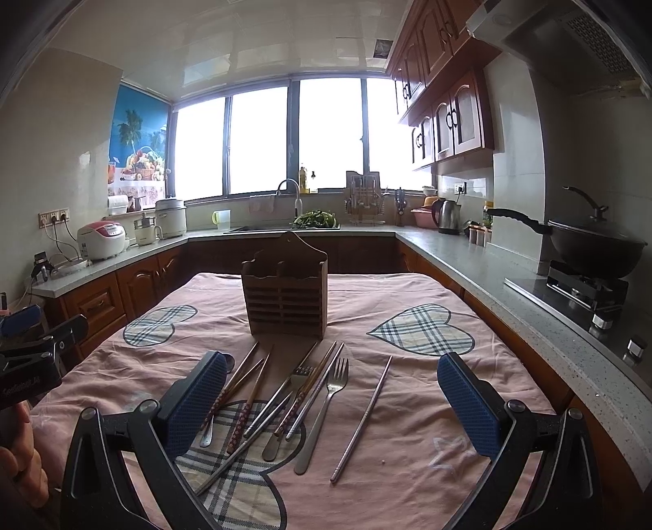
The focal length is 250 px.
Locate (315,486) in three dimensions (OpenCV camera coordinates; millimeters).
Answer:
(-15, 191, 173)

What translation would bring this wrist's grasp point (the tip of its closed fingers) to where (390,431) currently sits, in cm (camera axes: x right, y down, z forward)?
(6.5, 13.2, 10.8)

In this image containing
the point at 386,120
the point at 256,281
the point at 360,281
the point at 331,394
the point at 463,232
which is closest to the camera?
the point at 331,394

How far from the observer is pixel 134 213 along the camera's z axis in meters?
1.462

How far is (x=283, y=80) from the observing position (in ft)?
5.883

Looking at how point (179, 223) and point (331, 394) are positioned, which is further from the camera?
point (179, 223)

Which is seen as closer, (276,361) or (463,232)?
(276,361)

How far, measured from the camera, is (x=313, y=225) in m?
1.680

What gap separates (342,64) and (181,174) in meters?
1.927

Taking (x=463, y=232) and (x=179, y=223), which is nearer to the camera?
(x=463, y=232)

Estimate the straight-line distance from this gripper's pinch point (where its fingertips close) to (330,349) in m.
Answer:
0.286

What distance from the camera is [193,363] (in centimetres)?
34.5

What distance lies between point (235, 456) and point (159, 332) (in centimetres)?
34.3

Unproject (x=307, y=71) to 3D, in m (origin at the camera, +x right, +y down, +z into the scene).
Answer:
(-0.229, -1.951, 1.746)

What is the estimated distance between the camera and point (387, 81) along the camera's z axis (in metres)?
1.803

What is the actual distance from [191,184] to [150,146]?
24.72 inches

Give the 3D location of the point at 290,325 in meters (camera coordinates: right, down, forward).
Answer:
(-0.073, 0.082, 0.442)

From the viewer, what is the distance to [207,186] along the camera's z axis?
7.091ft

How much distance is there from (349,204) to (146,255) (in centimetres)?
141.8

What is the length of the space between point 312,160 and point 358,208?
70.9 centimetres

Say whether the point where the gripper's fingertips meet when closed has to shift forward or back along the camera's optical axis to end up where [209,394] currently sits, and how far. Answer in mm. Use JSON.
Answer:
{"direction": "back", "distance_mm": 43}

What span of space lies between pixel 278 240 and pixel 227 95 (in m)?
2.418

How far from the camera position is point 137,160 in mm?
1546

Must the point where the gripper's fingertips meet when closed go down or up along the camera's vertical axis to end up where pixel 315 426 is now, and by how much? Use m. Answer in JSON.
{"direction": "down", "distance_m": 0.129}

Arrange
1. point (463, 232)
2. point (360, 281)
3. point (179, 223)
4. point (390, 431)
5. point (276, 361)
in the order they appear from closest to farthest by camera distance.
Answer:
point (390, 431)
point (276, 361)
point (360, 281)
point (463, 232)
point (179, 223)

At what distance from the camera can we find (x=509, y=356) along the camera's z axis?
0.330 m

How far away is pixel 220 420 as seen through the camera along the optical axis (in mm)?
246
